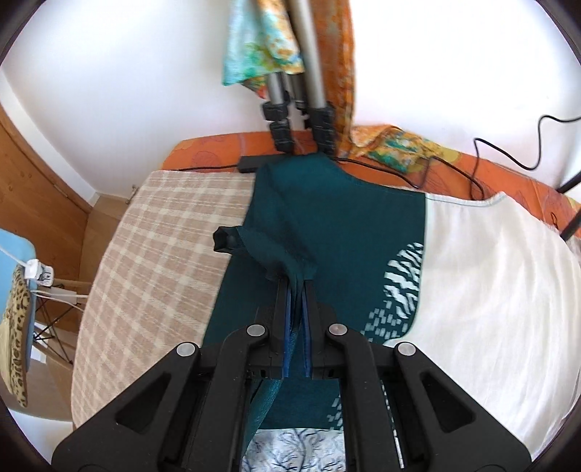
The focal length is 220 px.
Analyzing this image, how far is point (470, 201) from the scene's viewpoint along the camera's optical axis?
6.96 inches

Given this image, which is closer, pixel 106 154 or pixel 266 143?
pixel 266 143

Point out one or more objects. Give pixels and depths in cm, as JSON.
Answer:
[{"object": "coloured scarf", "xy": [258, 39], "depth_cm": 11.3}]

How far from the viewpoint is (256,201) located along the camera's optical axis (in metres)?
0.21

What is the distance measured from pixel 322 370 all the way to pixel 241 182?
232mm

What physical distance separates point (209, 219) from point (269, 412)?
0.662ft

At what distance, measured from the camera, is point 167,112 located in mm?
283

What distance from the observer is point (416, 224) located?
17.7 centimetres

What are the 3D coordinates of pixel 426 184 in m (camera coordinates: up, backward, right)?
(0.046, -0.196, 0.136)

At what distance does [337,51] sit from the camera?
140 millimetres

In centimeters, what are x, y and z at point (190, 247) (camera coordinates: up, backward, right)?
(-2.0, -22.7, -11.2)

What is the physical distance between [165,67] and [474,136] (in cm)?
38.4

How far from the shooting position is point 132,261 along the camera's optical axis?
0.791 feet

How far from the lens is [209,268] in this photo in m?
0.21

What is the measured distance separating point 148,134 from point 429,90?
464mm

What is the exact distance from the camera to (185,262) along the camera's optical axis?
218 mm

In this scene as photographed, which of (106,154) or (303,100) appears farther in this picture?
(106,154)

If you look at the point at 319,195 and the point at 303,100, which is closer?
the point at 303,100
